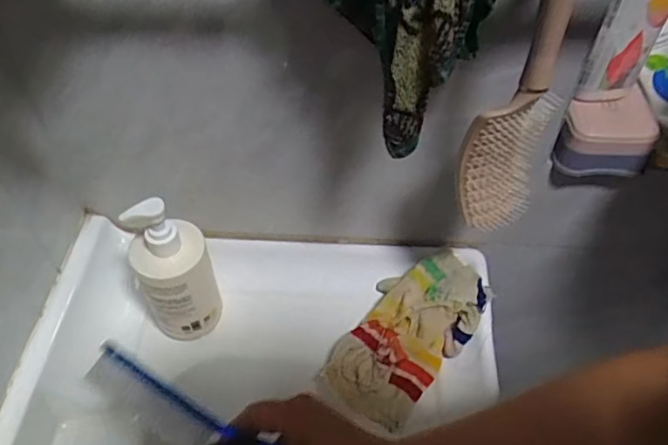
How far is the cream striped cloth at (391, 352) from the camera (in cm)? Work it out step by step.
Opposite edges: (464, 259), (344, 415)
Physical span ≈ 21.5 cm
Span in the image = √((464 - 344)² + (415 - 259)²) = 197 px
Focal length ≈ 560 px
Depth = focal length · physical span / span in the image = 560 · 21.5 / 197 = 61.1 cm
